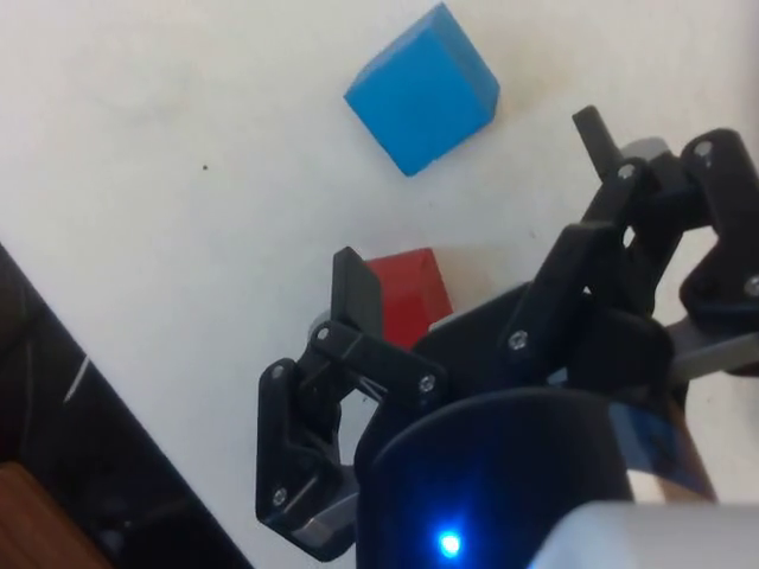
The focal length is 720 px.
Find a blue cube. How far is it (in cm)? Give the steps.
Pixel: (421, 88)
Opposite edges: (371, 133), (477, 53)
Apparent size = sqrt((477 - 371)**2 + (133 - 53)**2) = 133 px
Actual size ~ 6.3 cm
Depth = focal length * actual size / apparent size = 720 * 6.3 / 133 = 34.1 cm
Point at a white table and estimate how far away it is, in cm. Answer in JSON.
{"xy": [179, 154], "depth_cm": 41.4}
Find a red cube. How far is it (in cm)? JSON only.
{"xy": [409, 296], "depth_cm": 37.8}
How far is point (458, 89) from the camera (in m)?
0.31
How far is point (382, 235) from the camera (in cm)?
41.7
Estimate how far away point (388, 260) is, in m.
0.42
